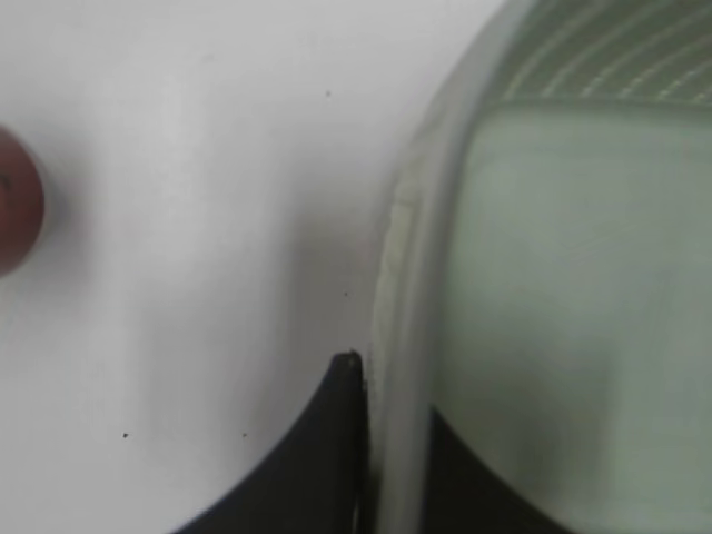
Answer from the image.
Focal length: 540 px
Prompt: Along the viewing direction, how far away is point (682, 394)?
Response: 219 mm.

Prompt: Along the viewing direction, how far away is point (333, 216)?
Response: 204 mm.

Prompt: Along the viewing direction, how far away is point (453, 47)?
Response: 200 mm.

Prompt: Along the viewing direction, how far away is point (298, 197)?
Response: 202 mm.

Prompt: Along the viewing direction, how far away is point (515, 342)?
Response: 209 mm.

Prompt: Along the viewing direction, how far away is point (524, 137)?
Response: 196 mm.

